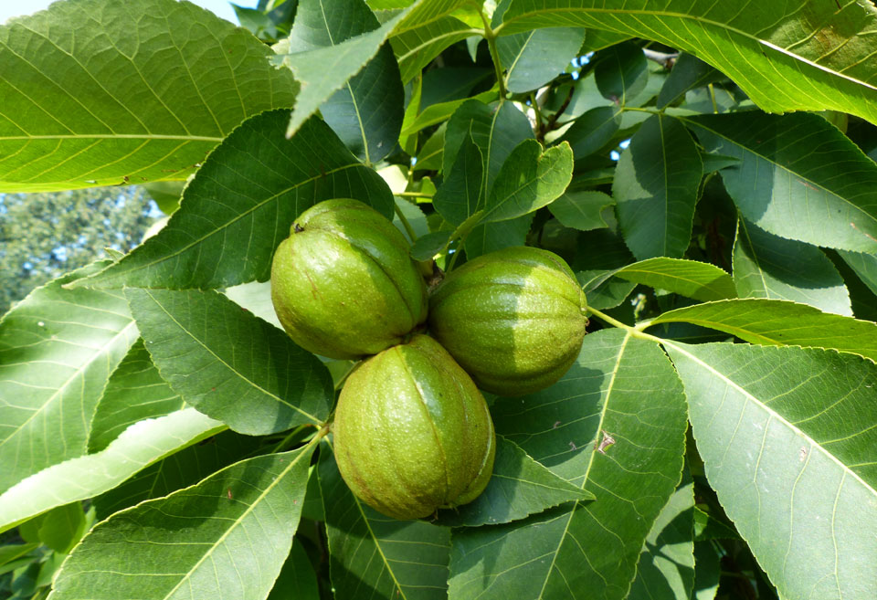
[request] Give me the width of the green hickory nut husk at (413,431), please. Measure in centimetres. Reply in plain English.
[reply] Side to side, the width of the green hickory nut husk at (413,431) is about 3.9cm.
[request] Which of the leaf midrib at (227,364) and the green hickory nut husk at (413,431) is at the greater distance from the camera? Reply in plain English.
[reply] In terms of distance to the camera, between the leaf midrib at (227,364) and the green hickory nut husk at (413,431) the larger belongs to the leaf midrib.
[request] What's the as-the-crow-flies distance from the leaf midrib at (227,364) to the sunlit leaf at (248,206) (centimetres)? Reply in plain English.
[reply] The direct distance between the leaf midrib at (227,364) and the sunlit leaf at (248,206) works out to 4.3cm.
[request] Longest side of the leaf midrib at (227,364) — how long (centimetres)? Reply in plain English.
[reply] The actual length of the leaf midrib at (227,364) is close to 6.2cm.
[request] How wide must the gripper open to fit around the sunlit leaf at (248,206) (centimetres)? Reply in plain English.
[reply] Side to side, the width of the sunlit leaf at (248,206) is about 3.3cm.
